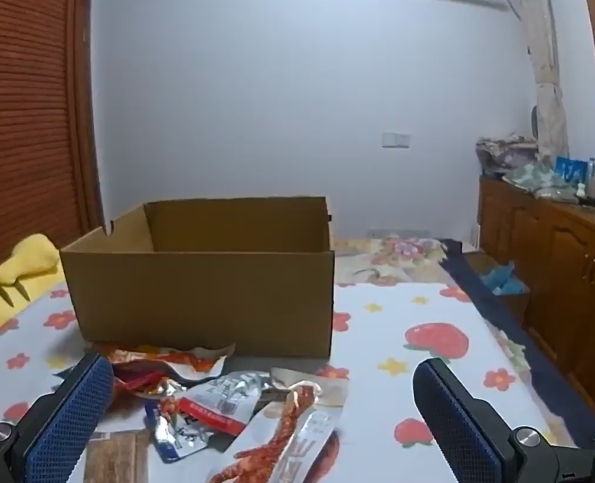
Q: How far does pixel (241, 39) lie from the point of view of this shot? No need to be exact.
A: 1949 millimeters, roughly.
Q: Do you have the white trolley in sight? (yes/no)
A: no
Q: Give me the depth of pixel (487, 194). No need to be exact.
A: I'd estimate 2050 millimeters.
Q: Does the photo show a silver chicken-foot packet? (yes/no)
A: yes
